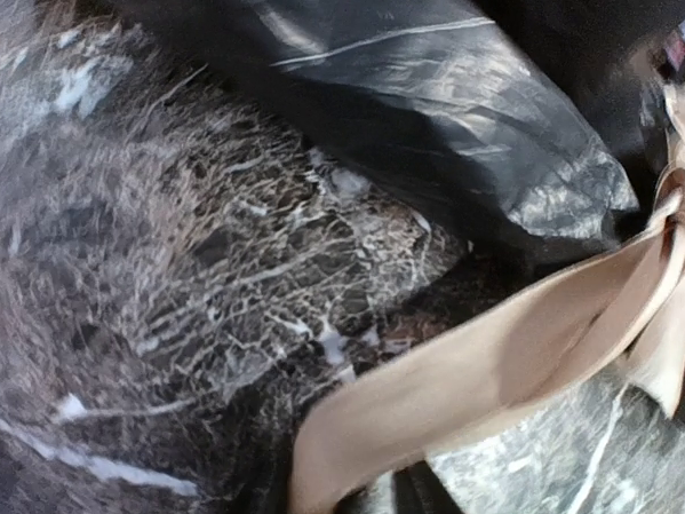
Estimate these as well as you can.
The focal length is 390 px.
1. How far into the scene is the spot at pixel (447, 504), counting from the camera in cm?
6.4 centimetres
2. Is the spot at pixel (387, 151) more in the foreground than the spot at pixel (289, 5)?
No
3. So how far is the spot at pixel (65, 294) from the spot at pixel (387, 151) in cm?
9.8 centimetres
4. Please report the distance between the lens and the spot at pixel (77, 165). (in cm)
10.6 centimetres
5. Is the spot at pixel (65, 294) more than 20 centimetres from where the picture was taken?
No
